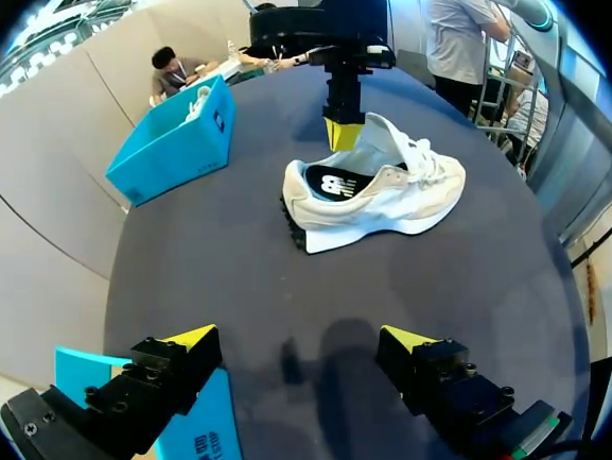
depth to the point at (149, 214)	455 mm
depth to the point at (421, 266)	274 mm
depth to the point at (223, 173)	460 mm
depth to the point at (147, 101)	1673 mm
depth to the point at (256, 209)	381 mm
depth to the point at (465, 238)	280 mm
